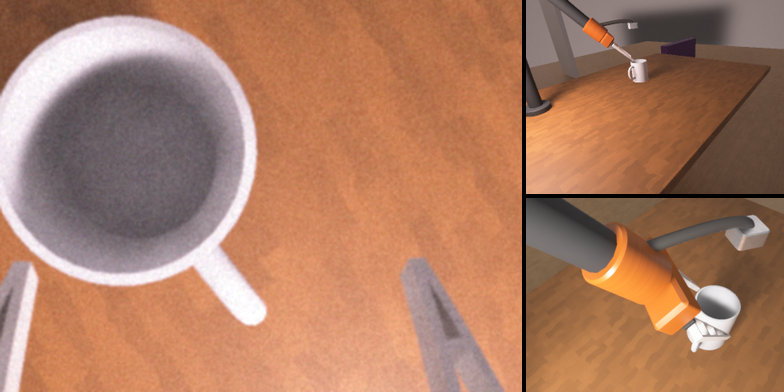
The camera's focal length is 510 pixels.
The actual distance between the mug at 127,155 and the surface at 94,222 is close to 33mm.
The depth of the mug at 127,155 is 220mm.
Checking the surface at 86,138 against the surface at 451,347, the farther from the camera turns out to be the surface at 86,138.
The depth of the surface at 157,110 is 222mm.
In the real scene, the surface at 451,347 and the surface at 157,110 are separated by 163mm, point to point.
